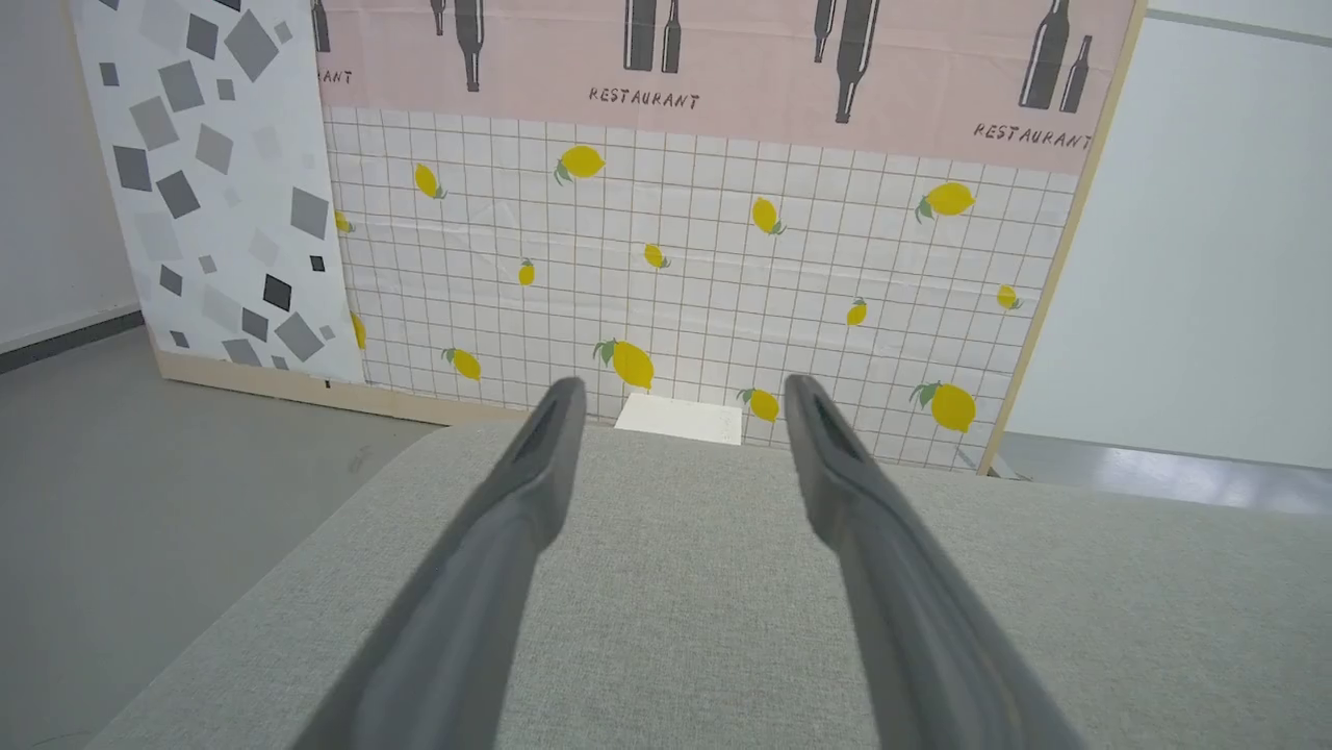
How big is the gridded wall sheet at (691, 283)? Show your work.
Physical size: about 125.4 cm
Edge pixels: (343, 243), (1028, 323)
Size in pixels = sqrt((1028 - 343)^2 + (323 - 243)^2) = 690 px
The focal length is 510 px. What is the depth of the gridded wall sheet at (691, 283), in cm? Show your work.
Depth = focal length * physical size / size in pixels = 510 * 125.4 / 690 = 92.7 cm
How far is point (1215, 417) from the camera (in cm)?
103.7
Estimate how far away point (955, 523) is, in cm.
36.6
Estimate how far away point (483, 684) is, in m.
0.061
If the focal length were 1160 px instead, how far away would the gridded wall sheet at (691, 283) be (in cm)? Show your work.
Depth = focal length * physical size / size in pixels = 1160 * 125.4 / 690 = 210.8 cm
